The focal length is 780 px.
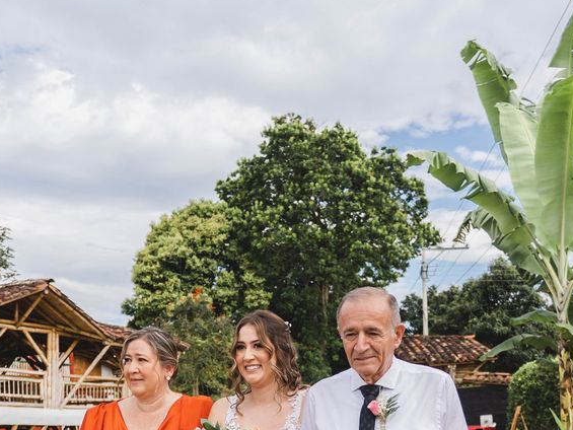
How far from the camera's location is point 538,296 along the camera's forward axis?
35804 mm

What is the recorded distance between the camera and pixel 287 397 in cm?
462

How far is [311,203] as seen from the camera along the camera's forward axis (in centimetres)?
2710

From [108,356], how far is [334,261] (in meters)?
8.32

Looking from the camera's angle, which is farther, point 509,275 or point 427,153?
point 509,275

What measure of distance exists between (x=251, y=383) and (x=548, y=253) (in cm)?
571

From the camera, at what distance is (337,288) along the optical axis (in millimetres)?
28574

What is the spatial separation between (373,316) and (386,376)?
0.25 m

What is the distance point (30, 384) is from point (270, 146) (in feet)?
39.6

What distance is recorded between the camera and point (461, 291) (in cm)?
3930

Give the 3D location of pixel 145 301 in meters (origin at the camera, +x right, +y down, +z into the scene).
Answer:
(-5.48, 3.37, 30.22)

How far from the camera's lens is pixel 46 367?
879 inches

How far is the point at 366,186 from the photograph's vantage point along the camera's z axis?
1086 inches

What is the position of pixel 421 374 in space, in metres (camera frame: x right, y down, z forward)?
(0.53, 0.62, 3.03)

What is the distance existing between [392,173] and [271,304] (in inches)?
271

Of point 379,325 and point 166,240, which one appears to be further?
point 166,240

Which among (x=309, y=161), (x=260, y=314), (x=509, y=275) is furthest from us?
(x=509, y=275)

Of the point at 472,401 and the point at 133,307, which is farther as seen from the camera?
the point at 133,307

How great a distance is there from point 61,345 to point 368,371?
24140mm

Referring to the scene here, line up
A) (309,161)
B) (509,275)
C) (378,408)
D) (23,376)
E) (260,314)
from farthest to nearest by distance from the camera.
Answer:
(509,275) → (309,161) → (23,376) → (260,314) → (378,408)

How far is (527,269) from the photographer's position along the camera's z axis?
925 cm

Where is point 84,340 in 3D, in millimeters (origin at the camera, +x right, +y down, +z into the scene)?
(-6037, 3746, 23296)

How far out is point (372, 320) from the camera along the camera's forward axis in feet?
9.83
